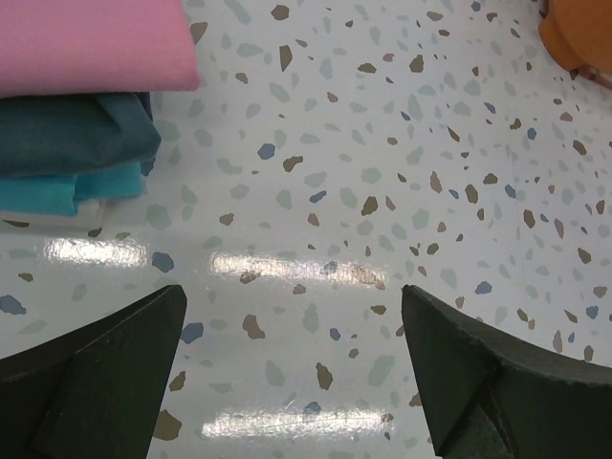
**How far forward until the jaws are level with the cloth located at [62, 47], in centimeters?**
8.4 cm

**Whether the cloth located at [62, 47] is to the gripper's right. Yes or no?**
no

